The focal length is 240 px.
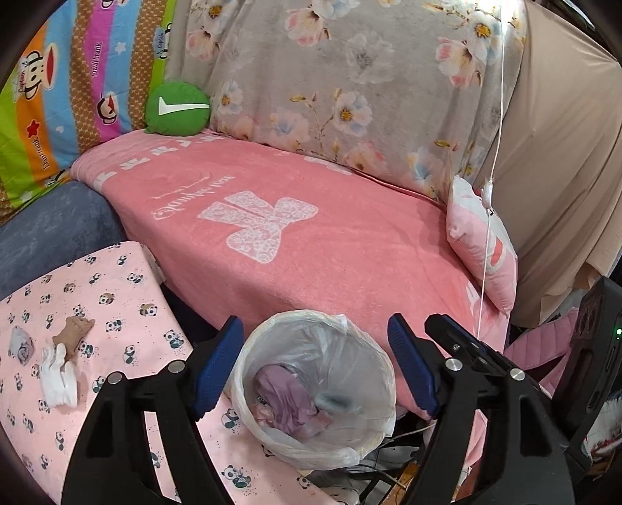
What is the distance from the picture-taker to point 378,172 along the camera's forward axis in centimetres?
88.8

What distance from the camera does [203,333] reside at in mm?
559

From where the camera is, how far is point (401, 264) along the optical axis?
537mm

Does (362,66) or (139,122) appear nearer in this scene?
(362,66)

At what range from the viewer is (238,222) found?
0.505 meters

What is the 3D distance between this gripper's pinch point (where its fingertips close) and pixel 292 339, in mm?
314

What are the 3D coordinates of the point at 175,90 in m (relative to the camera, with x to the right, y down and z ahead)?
(-0.693, -0.806, 0.811)

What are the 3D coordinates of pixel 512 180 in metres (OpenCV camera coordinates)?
(0.727, -0.274, 0.633)

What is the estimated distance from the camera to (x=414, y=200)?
0.850 m

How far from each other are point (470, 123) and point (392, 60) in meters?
0.350

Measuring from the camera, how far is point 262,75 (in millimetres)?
766

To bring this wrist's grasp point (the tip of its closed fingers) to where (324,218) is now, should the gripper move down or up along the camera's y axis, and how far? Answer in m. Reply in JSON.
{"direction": "up", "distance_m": 0.128}

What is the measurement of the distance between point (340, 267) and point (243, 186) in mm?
374

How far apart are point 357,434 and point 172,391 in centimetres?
36.3

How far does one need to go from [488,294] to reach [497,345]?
197 millimetres

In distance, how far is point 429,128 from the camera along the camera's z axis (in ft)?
2.309

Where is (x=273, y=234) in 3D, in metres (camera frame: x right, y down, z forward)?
(-0.092, -0.043, 0.506)

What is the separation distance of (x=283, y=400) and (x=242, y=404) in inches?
8.32

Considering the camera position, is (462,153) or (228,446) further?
(462,153)

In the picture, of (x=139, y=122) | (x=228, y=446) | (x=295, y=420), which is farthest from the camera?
(x=139, y=122)

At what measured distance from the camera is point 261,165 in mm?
775

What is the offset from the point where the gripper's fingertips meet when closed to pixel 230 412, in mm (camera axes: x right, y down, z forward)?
(-116, 179, 126)

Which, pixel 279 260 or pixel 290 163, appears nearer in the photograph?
pixel 279 260

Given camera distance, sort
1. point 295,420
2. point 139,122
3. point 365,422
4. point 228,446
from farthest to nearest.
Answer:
point 139,122
point 295,420
point 365,422
point 228,446

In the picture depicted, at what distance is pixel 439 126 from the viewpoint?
685 mm

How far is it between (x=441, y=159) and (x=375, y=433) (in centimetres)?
87.6

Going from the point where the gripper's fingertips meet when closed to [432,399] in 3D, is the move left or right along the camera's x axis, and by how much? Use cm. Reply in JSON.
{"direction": "right", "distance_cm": 4.0}
